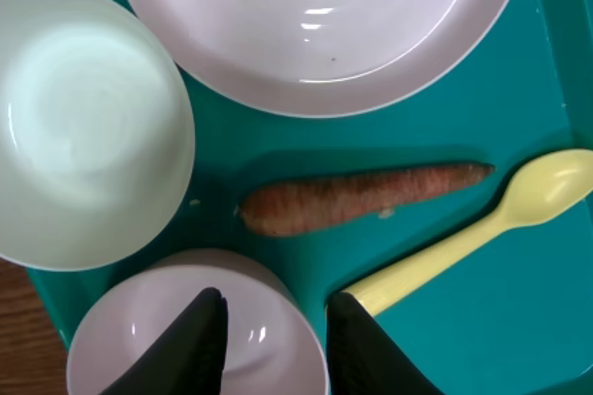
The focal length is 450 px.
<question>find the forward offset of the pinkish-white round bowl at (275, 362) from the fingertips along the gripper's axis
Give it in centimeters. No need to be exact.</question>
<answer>10 cm.</answer>
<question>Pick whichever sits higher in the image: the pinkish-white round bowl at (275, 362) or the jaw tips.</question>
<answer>The jaw tips.</answer>
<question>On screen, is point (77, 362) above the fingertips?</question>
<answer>No.</answer>
